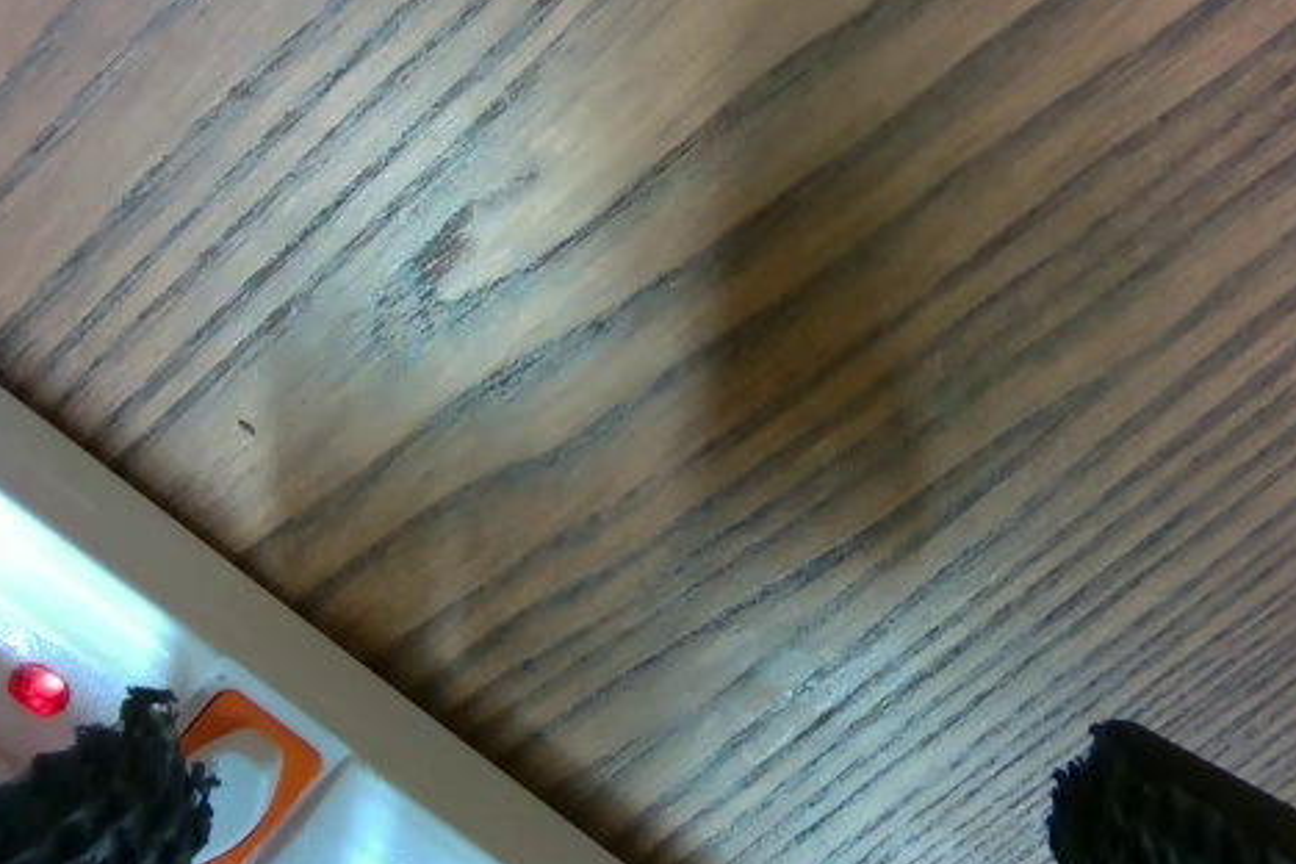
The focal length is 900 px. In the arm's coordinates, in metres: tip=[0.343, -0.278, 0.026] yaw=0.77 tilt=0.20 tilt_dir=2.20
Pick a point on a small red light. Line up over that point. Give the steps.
Small red light: at (37, 685)
Going straight down, the gripper lands at: (641, 633)
Error right in the image ≈ -0.069 m
Error up in the image ≈ 0.005 m (measured parallel to the ground, though from here the point appears below the landing spot)
Image right, in the arm's axes = (cos(yaw), sin(yaw)) = (cos(0.77), sin(0.77)) = (0.718, 0.696)
Image up, in the arm's axes = (-sin(yaw), cos(yaw)) = (-0.696, 0.718)
Move = error right × image right + error up × image up = -0.069 × (0.718, 0.696) + 0.005 × (-0.696, 0.718) = (-0.053, -0.044) m
New position = tip + move = (0.343, -0.278) + (-0.053, -0.044) = (0.290, -0.322) m
Distance to move = √((-0.053)² + (-0.044)²) = 0.069 m
Lined up before the move (within 0.02 m)? 0.069 ≥ 0.02, so no
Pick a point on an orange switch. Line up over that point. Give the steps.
Orange switch: at (234, 718)
Going straight down, the gripper lands at: (641, 633)
Error right in the image ≈ -0.049 m
Error up in the image ≈ -0.001 m
Image right, in the arm's axes = (cos(yaw), sin(yaw)) = (cos(0.77), sin(0.77)) = (0.718, 0.696)
Image up, in the arm's axes = (-sin(yaw), cos(yaw)) = (-0.696, 0.718)
Move = error right × image right + error up × image up = -0.049 × (0.718, 0.696) + (-0.001) × (-0.696, 0.718) = (-0.034, -0.035) m
New position = tip + move = (0.343, -0.278) + (-0.034, -0.035) = (0.309, -0.313) m
Distance to move = √((-0.034)² + (-0.035)²) = 0.049 m
Lined up before the move (within 0.02 m)? 0.049 ≥ 0.02, so no
